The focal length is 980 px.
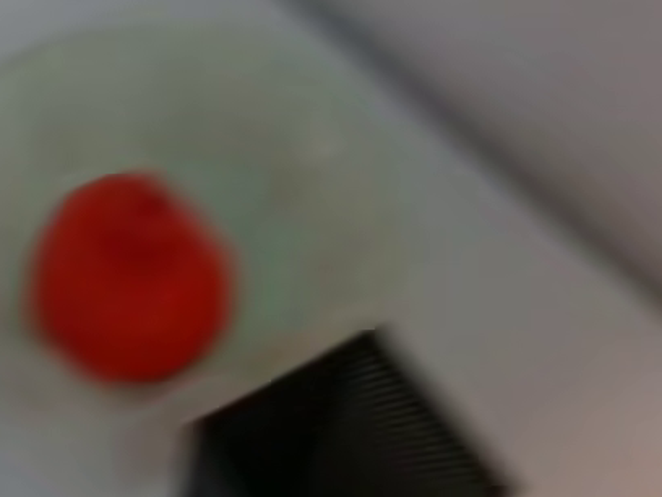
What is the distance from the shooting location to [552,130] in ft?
1.693

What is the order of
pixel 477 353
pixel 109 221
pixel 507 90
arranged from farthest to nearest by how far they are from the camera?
1. pixel 507 90
2. pixel 477 353
3. pixel 109 221

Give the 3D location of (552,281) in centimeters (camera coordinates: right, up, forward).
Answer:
(10.7, -1.6, 48.4)

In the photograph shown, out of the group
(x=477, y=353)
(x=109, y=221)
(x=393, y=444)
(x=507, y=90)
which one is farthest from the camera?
(x=507, y=90)

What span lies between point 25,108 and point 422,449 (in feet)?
0.832

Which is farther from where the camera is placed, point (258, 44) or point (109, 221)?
point (258, 44)

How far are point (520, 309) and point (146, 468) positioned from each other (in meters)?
0.192

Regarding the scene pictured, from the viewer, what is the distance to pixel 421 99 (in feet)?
1.844

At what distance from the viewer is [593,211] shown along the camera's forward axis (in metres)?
0.514

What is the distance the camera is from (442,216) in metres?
0.500

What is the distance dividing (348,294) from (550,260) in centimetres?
10.8

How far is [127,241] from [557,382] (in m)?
0.201

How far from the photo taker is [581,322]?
469 millimetres

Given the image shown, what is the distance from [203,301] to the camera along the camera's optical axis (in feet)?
1.283

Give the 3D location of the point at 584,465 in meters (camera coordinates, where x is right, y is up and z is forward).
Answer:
(0.107, -0.092, 0.418)

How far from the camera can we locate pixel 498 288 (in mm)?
475

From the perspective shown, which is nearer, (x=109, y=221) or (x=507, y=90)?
(x=109, y=221)

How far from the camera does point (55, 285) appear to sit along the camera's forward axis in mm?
388

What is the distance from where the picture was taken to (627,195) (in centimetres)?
49.9

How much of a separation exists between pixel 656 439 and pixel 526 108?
184 mm

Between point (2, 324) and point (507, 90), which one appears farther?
point (507, 90)

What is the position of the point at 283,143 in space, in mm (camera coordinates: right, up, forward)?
(-24, 52, 491)

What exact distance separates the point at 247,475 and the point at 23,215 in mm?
190
